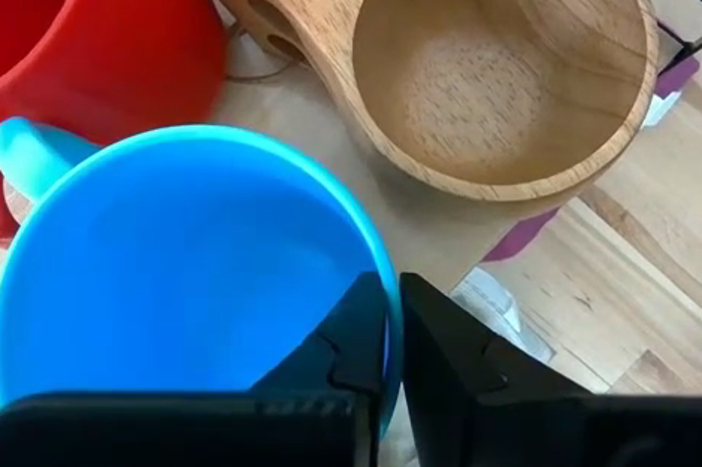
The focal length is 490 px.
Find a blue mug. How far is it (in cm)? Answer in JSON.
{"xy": [196, 243], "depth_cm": 13.8}
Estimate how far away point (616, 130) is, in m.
0.133
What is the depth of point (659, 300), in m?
0.321
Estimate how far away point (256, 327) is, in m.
0.146
